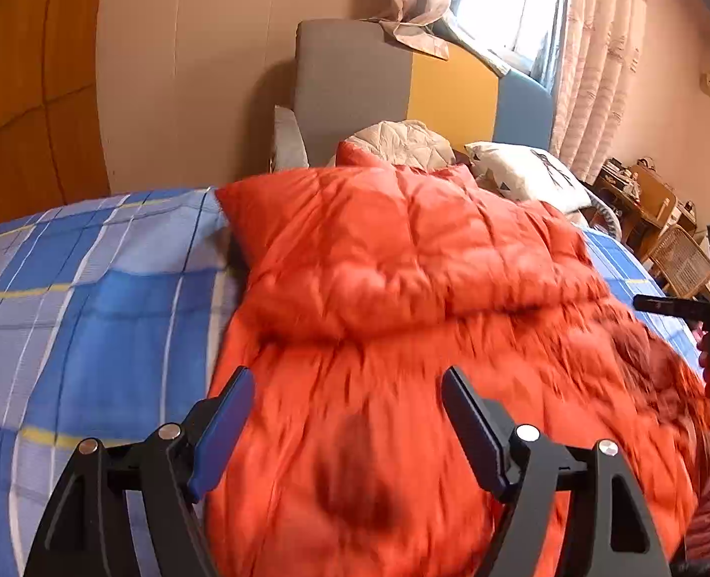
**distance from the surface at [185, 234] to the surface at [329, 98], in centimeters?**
roughly 81.3 cm

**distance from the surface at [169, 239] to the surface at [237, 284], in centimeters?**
roughly 10.8 cm

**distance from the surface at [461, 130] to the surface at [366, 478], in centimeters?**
roughly 119.6 cm

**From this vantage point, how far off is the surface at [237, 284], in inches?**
roughly 9.8 in

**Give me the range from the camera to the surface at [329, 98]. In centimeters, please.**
roughly 86.4 cm

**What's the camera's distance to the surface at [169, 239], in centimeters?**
roughly 27.7 cm

